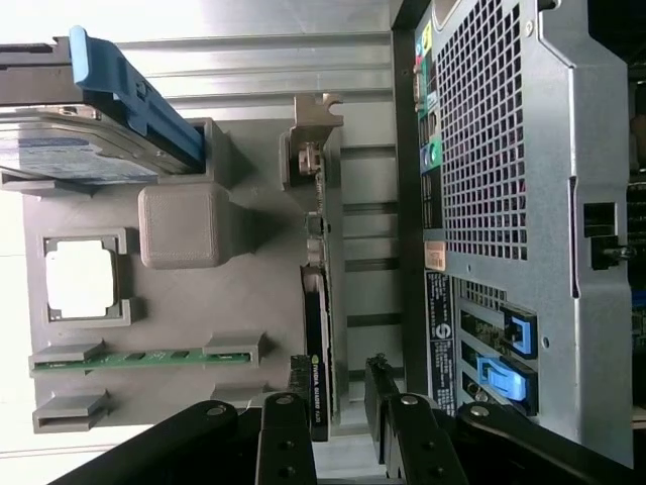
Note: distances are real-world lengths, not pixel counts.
Query: Can you measure the spot at (103, 50) to the spot at (473, 222)?
Result: roughly 0.162 metres
Query: depth of the spot at (473, 222)
Result: roughly 0.189 metres
Query: closer to camera: the spot at (608, 390) or the spot at (44, 286)?
Result: the spot at (608, 390)
Query: Between the spot at (244, 395) and the spot at (103, 50), which is nearer the lens?
Result: the spot at (103, 50)
